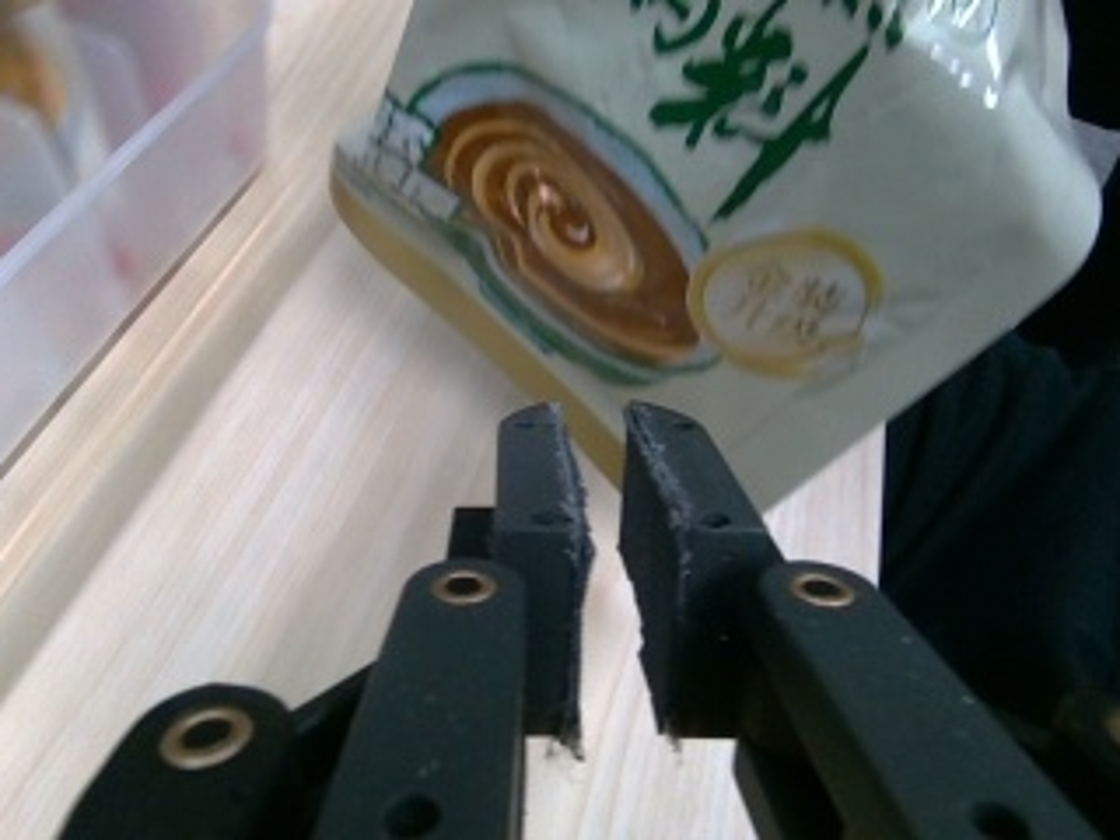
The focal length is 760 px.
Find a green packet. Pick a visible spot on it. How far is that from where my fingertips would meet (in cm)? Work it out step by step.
Where the fingertips would meet: at (593, 470), depth ~ 11.4 cm
Green packet: at (733, 204), depth ~ 13.0 cm
Ahead = object depth - fingertip depth = 13.0 - 11.4 = 1.6 cm
Right of the fingertips ~ 2.6 cm
Down from the fingertips ~ -4.5 cm
Total distance = sqrt(ahead**2 + right**2 + down**2) = sqrt(1.6**2 + 2.6**2 + (-4.5)**2) = 5.4 cm
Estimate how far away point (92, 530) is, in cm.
16.8
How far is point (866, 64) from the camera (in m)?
0.113
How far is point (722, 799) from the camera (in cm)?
15.9
